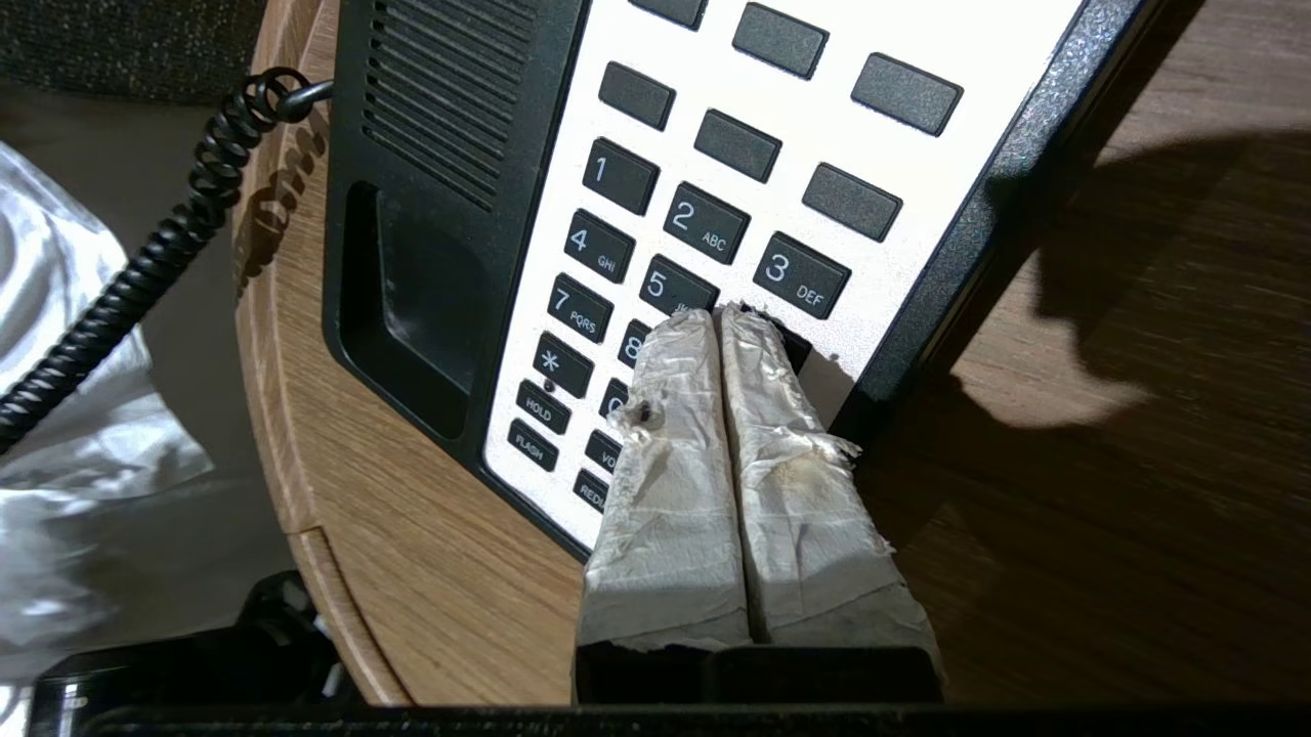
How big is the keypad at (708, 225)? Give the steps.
True size ≈ 1.5 cm
Endpoints: (670, 206), (740, 241)
Size in the image = √((740 − 670)² + (241 − 206)²) = 78 px
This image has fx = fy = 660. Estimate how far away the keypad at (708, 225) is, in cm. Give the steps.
Distance = focal length × true size ÷ size in the image = 660 × 1.5 ÷ 78 = 12.7 cm
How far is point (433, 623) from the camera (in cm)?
25.7
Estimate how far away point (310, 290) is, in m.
0.250
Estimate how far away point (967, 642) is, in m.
0.161
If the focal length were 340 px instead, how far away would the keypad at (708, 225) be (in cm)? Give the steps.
Distance = focal length × true size ÷ size in the image = 340 × 1.5 ÷ 78 = 6.5 cm
